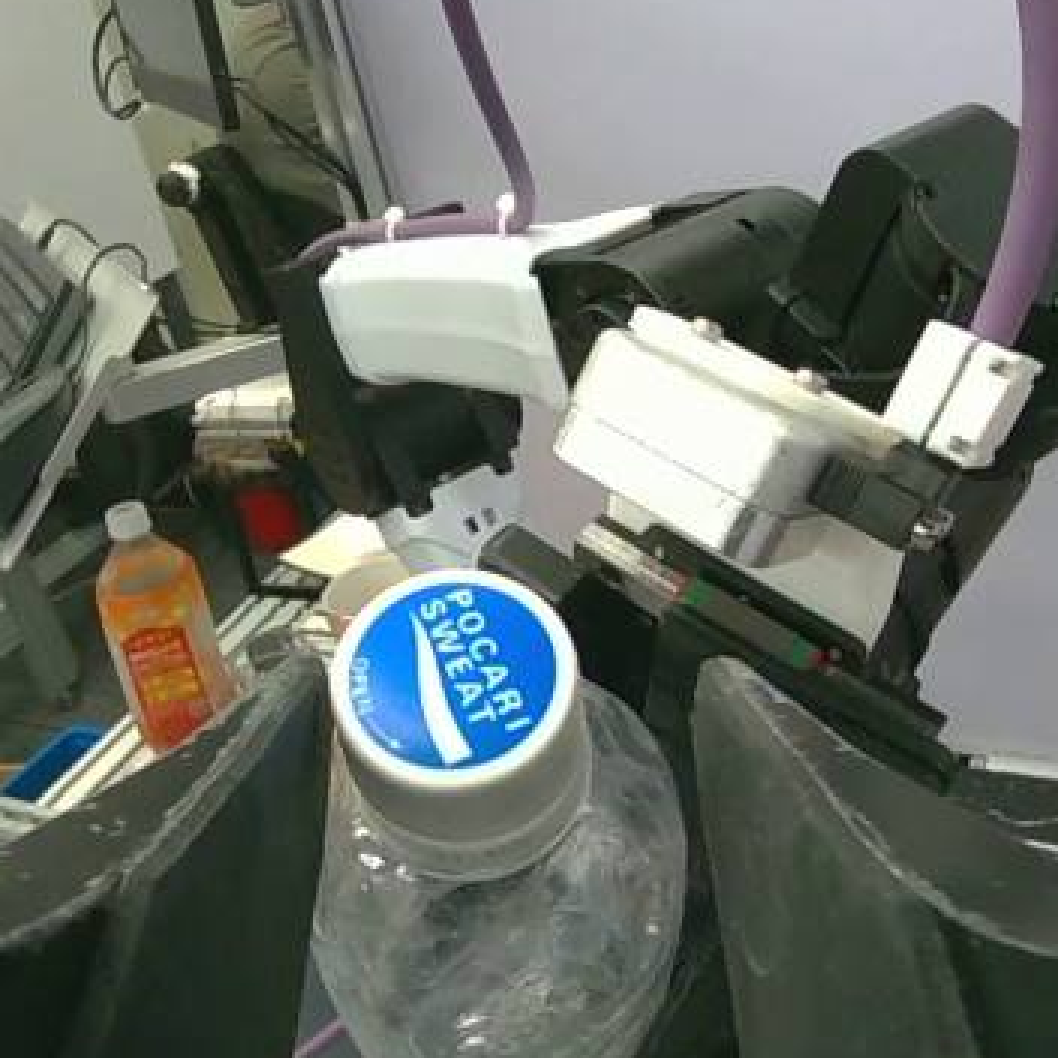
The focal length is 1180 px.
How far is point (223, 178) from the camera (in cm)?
137.7
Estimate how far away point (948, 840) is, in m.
0.086
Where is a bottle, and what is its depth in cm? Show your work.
Location: (154, 611)
Edges: (106, 640), (208, 606)
Size in the image = sqrt((208 - 106)**2 + (640 - 606)**2) = 108 px
Physical size ~ 7.9 cm
Depth = focal length * physical size / size in the image = 1180 * 7.9 / 108 = 86.3 cm
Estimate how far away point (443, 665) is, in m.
0.138
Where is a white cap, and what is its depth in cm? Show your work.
Location: (455, 671)
Edges: (437, 572), (484, 875)
Size in the image = sqrt((484 - 437)**2 + (875 - 572)**2) = 307 px
Physical size ~ 3.9 cm
Depth = focal length * physical size / size in the image = 1180 * 3.9 / 307 = 15.0 cm
